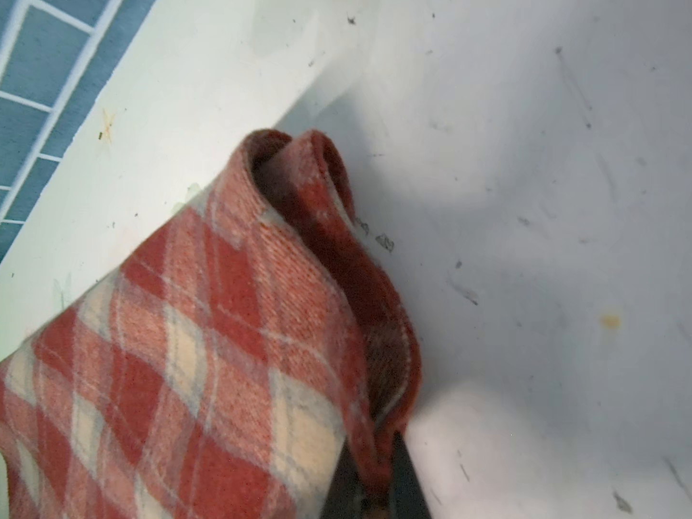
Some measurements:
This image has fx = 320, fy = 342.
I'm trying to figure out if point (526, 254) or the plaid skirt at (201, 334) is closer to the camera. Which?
point (526, 254)
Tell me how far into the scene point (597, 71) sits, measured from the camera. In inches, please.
3.5 in
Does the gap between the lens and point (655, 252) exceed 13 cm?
nope
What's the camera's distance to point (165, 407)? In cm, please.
16.6 cm
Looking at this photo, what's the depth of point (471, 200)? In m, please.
0.109 m
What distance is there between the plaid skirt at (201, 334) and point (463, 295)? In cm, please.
11.1 cm
